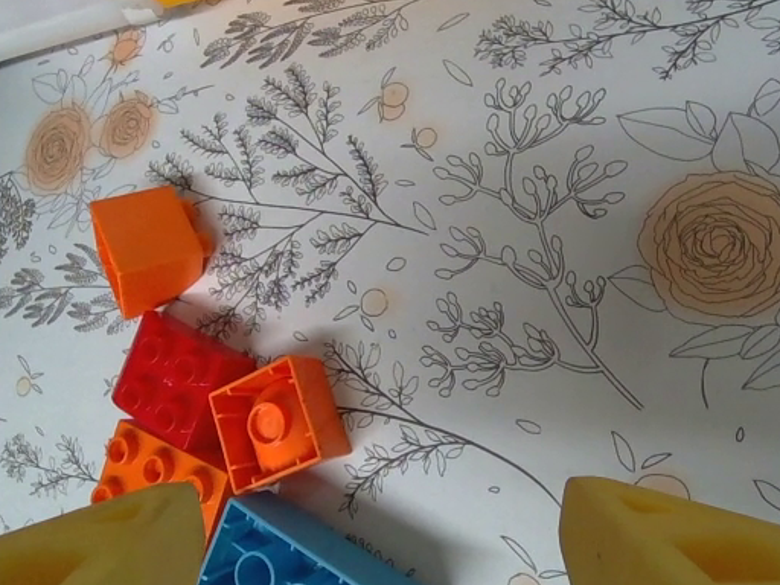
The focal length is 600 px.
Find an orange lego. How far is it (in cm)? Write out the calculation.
Position in the image: (276, 418)
Opposite edges: (220, 440), (333, 401)
Apparent span = sqrt((333 - 220)^2 + (440 - 401)^2) = 120 px
Real span ≈ 3.6 cm
Depth = focal length * real span / apparent span = 600 * 3.6 / 120 = 18.0 cm
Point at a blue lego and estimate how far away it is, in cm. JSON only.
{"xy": [284, 582], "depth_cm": 16.1}
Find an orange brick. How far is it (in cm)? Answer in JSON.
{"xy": [142, 460], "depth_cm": 18.7}
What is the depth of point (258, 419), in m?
0.179
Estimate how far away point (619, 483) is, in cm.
8.7
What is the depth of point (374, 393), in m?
0.181
